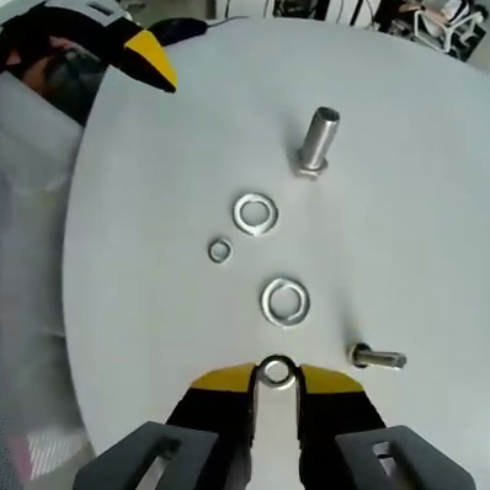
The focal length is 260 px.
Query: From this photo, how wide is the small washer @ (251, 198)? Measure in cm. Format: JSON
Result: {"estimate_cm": 3.4}
